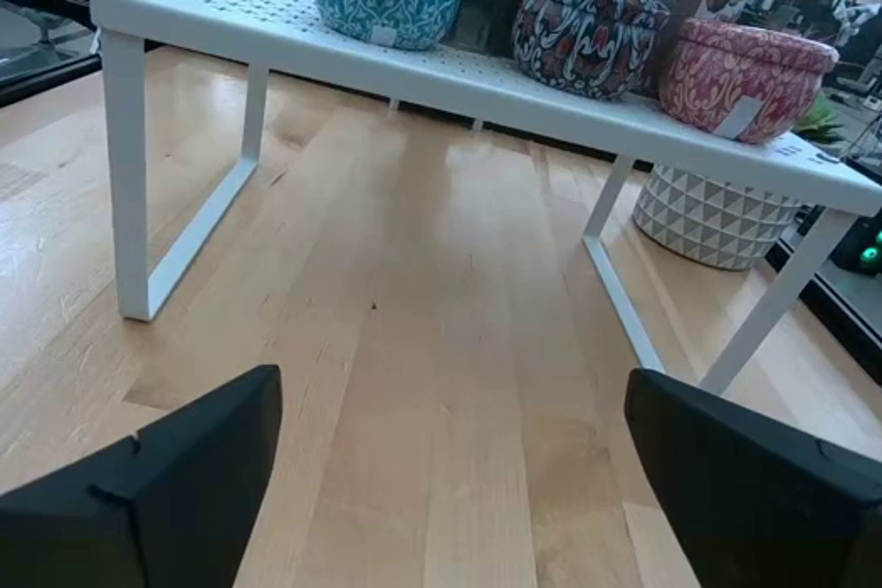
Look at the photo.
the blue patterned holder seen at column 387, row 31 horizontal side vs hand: left
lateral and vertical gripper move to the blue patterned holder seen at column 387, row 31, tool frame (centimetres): 1.9 to the left; 8.0 up
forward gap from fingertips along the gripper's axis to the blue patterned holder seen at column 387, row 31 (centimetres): 13.9
